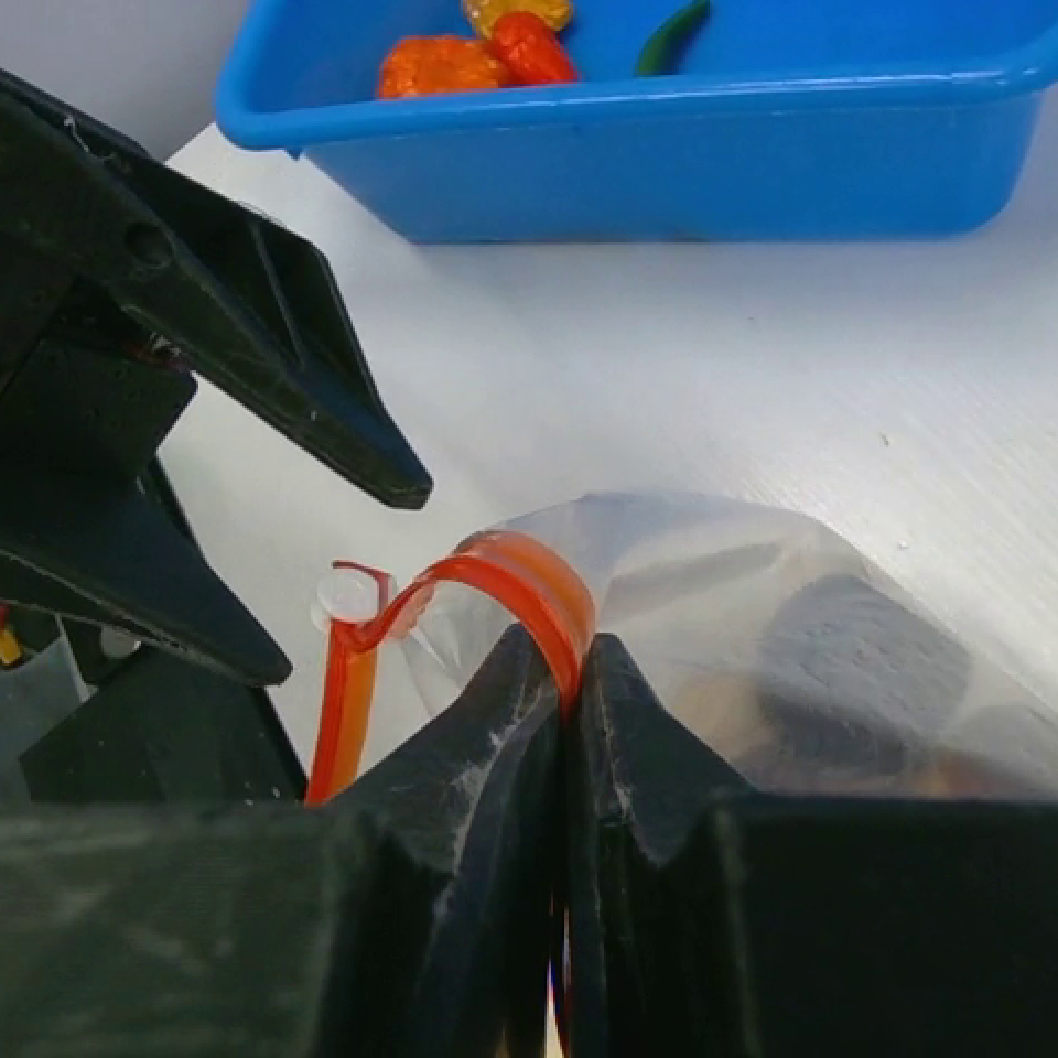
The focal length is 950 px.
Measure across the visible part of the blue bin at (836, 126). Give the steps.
Physical span: about 35.6 cm
Opposite edges: (219, 121), (1034, 121)
Span in the image = 1034 - 219 = 815 px
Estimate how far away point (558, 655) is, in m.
0.126
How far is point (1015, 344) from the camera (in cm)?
40.5
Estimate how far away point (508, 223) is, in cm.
49.8
